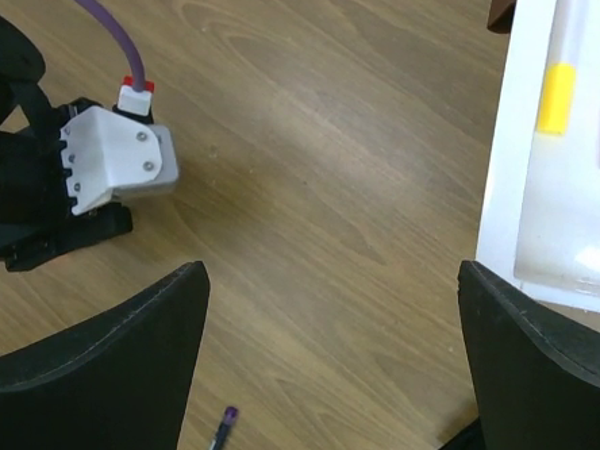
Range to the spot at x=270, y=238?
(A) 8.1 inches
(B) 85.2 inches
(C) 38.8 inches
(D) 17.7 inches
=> D
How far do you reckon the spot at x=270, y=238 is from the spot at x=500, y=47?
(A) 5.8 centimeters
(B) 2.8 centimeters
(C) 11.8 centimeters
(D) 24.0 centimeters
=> D
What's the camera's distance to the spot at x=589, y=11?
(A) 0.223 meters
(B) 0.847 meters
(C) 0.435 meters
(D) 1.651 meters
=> A
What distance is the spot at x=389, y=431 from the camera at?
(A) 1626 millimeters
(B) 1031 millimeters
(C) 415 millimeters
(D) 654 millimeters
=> C
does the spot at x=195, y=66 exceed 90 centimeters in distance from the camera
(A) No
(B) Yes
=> A
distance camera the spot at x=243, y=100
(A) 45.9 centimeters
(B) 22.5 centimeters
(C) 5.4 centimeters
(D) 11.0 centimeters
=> A
